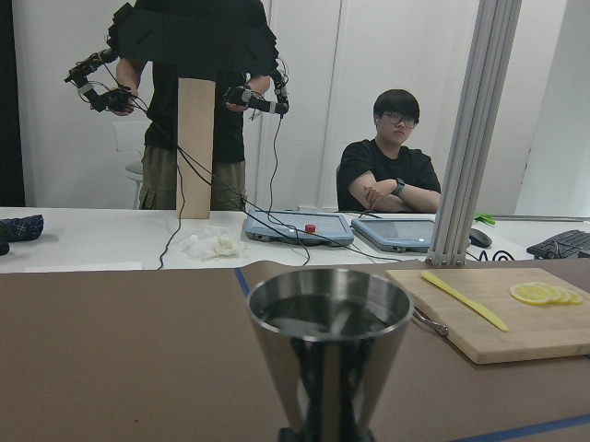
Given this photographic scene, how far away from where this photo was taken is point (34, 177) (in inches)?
88.14

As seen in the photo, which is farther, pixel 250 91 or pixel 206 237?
pixel 250 91

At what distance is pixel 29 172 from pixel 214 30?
5.328 ft

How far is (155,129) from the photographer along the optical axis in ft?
5.026

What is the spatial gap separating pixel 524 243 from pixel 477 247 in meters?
0.205

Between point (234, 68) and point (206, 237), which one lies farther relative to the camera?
point (234, 68)

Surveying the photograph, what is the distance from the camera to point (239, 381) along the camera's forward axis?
43.1 centimetres

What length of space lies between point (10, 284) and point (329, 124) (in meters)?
2.301

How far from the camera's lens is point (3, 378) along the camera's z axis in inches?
15.67

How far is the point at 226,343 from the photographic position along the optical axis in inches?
19.29

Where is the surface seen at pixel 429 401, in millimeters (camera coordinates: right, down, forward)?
(135, 179, 432)

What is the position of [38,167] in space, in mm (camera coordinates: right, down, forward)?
(-1345, -295, 2237)

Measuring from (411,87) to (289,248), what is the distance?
2.095 meters

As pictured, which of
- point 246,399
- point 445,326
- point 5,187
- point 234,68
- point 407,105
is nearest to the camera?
point 246,399

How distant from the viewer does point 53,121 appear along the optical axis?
7.258ft

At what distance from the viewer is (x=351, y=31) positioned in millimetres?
2558

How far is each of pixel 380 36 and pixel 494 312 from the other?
7.902 feet

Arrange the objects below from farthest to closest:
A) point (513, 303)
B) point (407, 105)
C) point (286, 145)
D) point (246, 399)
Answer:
point (286, 145)
point (407, 105)
point (513, 303)
point (246, 399)

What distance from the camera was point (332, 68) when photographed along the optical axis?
258.9 centimetres

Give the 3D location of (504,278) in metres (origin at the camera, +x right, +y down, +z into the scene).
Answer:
(0.357, 0.094, 0.731)

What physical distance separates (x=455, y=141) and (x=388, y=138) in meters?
1.181

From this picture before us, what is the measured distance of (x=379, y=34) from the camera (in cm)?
262.3
